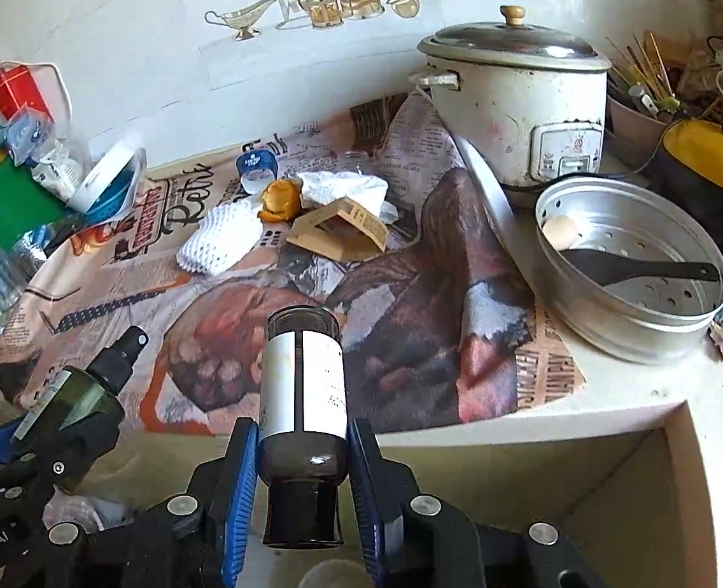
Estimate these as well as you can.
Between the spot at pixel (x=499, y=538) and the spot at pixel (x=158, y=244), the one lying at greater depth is the spot at pixel (x=158, y=244).
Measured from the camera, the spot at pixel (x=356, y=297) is 404 mm away.
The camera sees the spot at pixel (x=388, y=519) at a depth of 70 mm.
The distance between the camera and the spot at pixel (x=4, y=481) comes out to 80 mm.
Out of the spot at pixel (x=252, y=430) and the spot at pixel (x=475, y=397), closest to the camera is the spot at pixel (x=252, y=430).
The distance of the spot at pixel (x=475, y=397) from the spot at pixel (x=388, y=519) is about 243 mm.
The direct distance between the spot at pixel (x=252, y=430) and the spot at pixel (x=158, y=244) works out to 563 mm.
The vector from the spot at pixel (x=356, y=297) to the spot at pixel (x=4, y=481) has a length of 349 mm.
